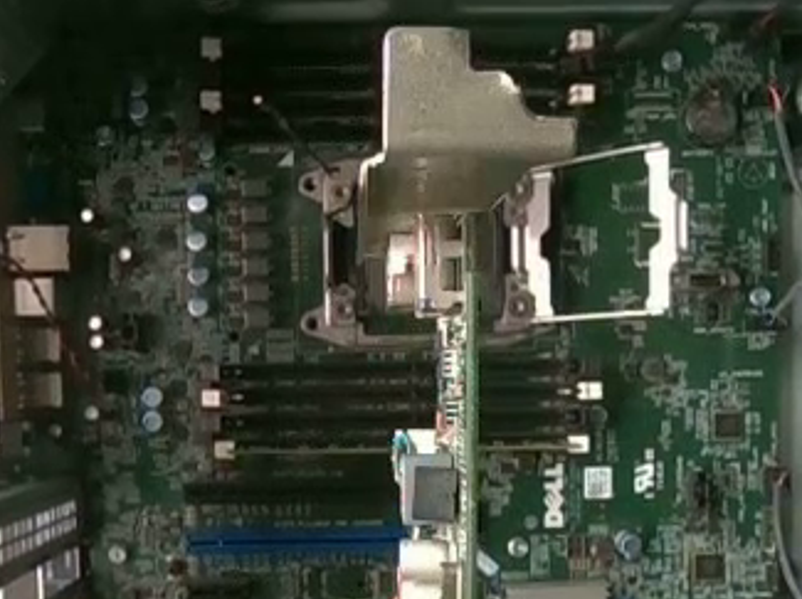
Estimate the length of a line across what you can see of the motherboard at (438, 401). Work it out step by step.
Real size ≈ 29.0 cm
Opposite edges: (68, 420), (777, 385)
Size in the image = sqrt((777 - 68)^2 + (420 - 385)^2) = 710 px
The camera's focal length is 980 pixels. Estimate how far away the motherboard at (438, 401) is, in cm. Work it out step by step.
Depth = focal length * real size / size in the image = 980 * 29.0 / 710 = 40.0 cm
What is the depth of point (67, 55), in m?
0.39
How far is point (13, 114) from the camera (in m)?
0.37
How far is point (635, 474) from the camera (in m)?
0.40
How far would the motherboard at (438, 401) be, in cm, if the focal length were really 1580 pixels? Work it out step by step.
Depth = focal length * real size / size in the image = 1580 * 29.0 / 710 = 64.5 cm
